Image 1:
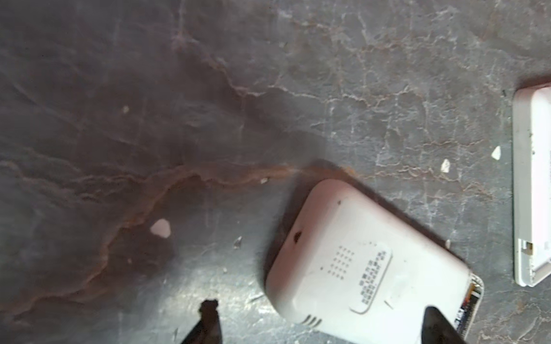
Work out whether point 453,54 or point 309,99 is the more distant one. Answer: point 453,54
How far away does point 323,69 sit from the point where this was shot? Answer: around 13.2 cm
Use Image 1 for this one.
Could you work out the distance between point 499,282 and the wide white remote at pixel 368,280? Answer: around 13.6 cm
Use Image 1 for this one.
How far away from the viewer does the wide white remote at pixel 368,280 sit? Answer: around 14.2 cm
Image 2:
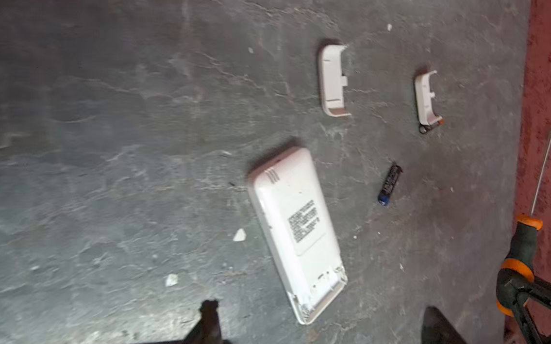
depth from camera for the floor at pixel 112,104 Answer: around 18.7 cm
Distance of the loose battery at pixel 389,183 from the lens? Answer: around 33.1 cm
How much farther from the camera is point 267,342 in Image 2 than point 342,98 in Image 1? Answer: 12.6 cm
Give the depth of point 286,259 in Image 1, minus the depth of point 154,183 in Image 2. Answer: -7.0 cm
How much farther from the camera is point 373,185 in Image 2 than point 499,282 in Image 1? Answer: 11.2 cm
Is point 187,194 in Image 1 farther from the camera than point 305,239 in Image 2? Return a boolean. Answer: false
